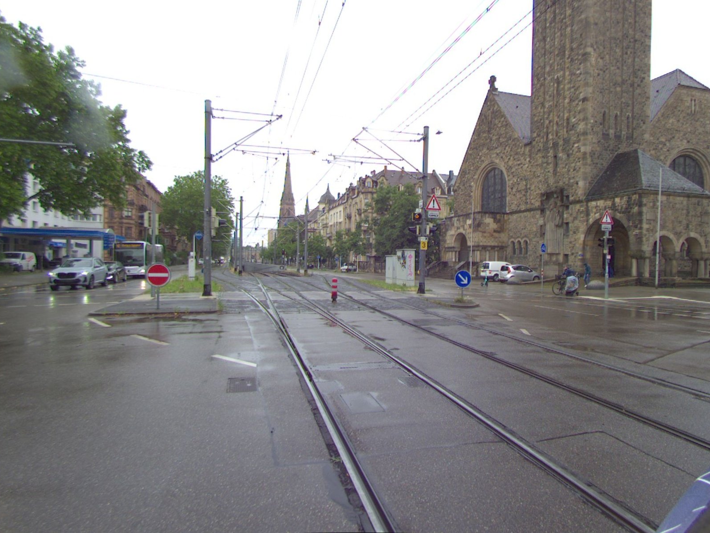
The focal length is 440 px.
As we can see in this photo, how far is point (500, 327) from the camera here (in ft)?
33.6

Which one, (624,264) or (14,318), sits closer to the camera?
(14,318)

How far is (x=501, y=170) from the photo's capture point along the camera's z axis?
160 ft

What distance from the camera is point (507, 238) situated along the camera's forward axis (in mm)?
46365

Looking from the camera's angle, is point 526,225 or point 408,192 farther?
point 408,192

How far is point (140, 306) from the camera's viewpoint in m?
13.8

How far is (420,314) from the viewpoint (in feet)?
40.5

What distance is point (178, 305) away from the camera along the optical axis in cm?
1357

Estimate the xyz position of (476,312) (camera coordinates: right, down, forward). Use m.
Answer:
(3.68, 1.31, 13.27)

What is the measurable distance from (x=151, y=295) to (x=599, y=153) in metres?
35.9

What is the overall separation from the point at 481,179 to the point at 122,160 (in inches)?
1510

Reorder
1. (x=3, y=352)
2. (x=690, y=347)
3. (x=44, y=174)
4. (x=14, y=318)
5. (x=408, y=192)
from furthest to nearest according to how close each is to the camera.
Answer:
(x=408, y=192) > (x=44, y=174) > (x=14, y=318) > (x=690, y=347) > (x=3, y=352)

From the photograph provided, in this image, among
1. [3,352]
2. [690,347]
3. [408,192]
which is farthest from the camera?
[408,192]

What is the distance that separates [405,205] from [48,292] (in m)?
44.4

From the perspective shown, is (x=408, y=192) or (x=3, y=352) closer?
(x=3, y=352)

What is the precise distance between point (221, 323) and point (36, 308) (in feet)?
24.9

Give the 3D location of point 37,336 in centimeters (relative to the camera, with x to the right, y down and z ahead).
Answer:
(-629, 134, 880)

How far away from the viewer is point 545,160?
41139 mm

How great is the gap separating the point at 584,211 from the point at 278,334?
35022 millimetres

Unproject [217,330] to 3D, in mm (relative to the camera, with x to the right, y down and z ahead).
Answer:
(-2919, 1306, 9389)

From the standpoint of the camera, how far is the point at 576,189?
37513 millimetres

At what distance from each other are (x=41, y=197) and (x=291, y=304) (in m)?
39.5

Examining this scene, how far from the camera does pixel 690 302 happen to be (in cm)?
2124
